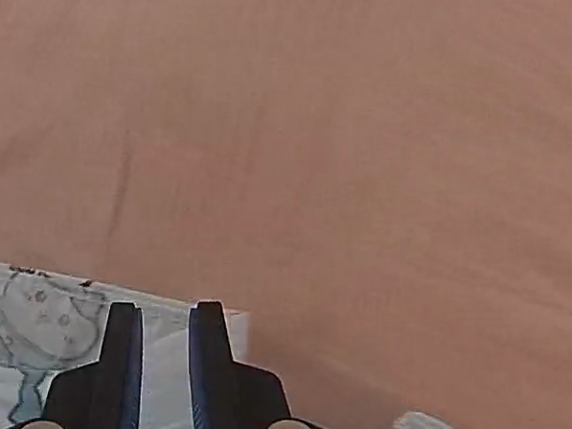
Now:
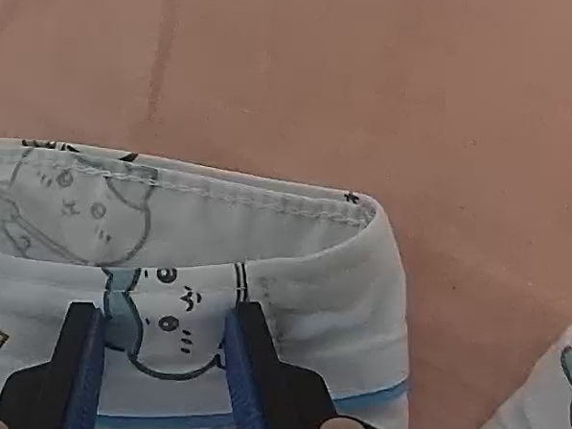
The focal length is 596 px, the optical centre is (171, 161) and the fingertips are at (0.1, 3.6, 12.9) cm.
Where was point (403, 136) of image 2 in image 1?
[293, 275]
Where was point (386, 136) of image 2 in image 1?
[280, 275]
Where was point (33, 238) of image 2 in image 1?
[15, 338]
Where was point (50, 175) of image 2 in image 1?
[30, 293]
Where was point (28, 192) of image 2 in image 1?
[14, 304]
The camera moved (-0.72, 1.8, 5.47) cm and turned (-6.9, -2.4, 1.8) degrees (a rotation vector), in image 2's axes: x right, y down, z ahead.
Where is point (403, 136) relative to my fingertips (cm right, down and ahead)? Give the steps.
Same point in image 1: (293, 275)
Lens distortion: too large to triangulate
Depth by eye ~ 12.6 cm
Right of the camera ~ 5.2 cm
Down from the camera ~ -0.6 cm
From the fingertips = (right, down, depth) - fingertips = (5.2, -0.6, 12.6) - (0.1, 3.6, 12.9) = (5.1, -4.2, -0.3) cm
Between the fingers? no
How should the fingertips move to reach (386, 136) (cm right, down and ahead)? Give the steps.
Same point in image 1: (280, 275)
Lens distortion: too large to triangulate
Depth by eye ~ 12.7 cm
Right of the camera ~ 4.8 cm
Down from the camera ~ -0.6 cm
From the fingertips = (right, down, depth) - fingertips = (4.8, -0.6, 12.7) - (0.1, 3.6, 12.9) = (4.7, -4.2, -0.2) cm
Between the fingers? no
